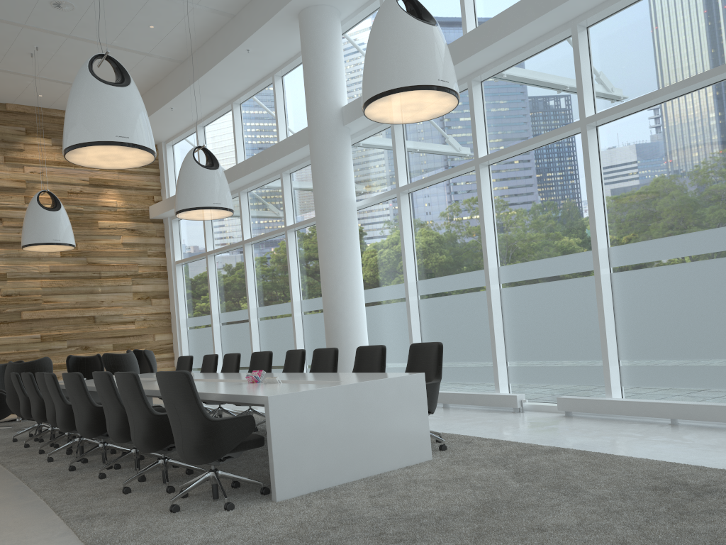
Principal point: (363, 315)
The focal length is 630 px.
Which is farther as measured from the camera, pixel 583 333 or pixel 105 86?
pixel 583 333

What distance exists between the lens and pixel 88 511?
14.8 feet

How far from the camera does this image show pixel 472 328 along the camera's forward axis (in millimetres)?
8503

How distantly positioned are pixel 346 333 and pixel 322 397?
490cm

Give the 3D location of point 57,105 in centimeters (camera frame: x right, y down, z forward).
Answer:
(-678, -468, 1397)

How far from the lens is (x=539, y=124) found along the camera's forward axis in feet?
24.4

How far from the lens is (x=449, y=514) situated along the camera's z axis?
3691 mm

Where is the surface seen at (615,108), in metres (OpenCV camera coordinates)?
(2.58, -2.13, 6.44)

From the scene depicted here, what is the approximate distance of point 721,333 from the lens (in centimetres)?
586

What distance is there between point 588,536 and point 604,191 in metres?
4.64

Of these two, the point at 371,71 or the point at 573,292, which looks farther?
the point at 573,292

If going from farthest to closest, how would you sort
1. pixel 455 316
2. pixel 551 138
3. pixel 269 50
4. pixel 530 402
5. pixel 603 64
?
pixel 269 50 → pixel 455 316 → pixel 530 402 → pixel 551 138 → pixel 603 64

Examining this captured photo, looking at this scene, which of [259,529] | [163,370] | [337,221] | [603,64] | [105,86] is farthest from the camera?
[163,370]

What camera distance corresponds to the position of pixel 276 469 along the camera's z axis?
433cm

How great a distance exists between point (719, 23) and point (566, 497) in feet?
15.3

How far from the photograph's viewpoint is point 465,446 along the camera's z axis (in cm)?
567

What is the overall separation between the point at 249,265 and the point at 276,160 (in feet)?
8.56

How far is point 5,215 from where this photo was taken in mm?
13438

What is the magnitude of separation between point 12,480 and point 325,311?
4.87m

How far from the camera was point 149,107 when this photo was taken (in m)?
13.6

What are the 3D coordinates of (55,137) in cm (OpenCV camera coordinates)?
(-691, -402, 1415)

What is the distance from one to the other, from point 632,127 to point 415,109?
242 centimetres

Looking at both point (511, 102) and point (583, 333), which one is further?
point (511, 102)
